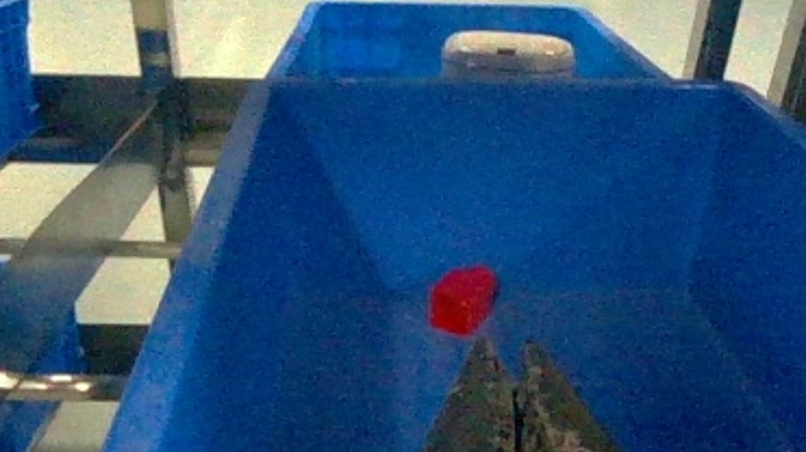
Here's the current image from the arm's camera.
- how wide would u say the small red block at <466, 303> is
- About 1.7 inches.
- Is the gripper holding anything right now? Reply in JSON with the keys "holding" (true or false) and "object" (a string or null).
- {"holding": false, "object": null}
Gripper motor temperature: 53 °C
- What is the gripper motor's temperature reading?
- 53 °C
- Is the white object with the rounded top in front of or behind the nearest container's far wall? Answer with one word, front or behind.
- Behind
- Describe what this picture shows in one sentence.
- A gripper's two jaws reach into a blue plastic bin with a small red block at the bottom, and another blue bin with a white object stands behind it.
